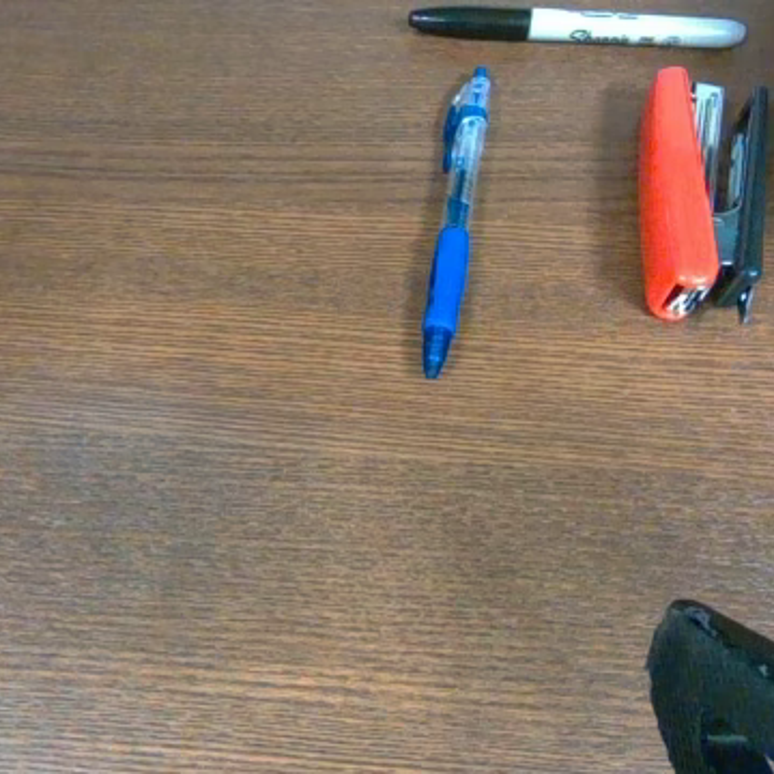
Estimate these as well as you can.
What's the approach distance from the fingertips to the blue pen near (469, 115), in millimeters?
Roughly 216 mm.

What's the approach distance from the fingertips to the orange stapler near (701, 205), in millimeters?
Roughly 159 mm.

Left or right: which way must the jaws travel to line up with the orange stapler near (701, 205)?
For the orange stapler near (701, 205), it's right.

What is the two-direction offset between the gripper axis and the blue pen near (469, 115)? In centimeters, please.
Move the gripper 6 cm right and 5 cm up.

